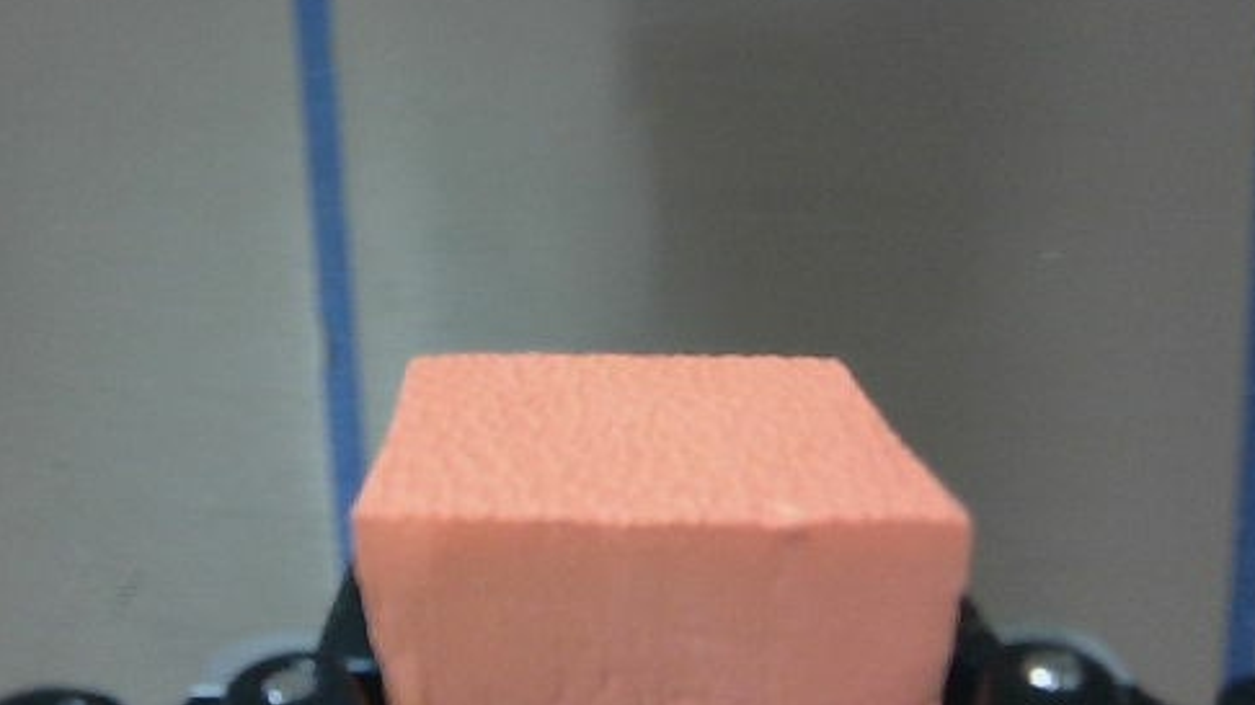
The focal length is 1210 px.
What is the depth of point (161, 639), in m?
0.349
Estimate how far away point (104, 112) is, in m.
0.321
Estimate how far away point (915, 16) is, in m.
0.298
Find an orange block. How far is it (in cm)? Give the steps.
Pixel: (664, 582)
Opposite edges: (370, 623), (954, 623)
Apparent span = 954 - 370 = 584 px
Actual span ~ 5.6 cm
Distance from the camera = focal length * actual span / apparent span = 1210 * 5.6 / 584 = 11.6 cm
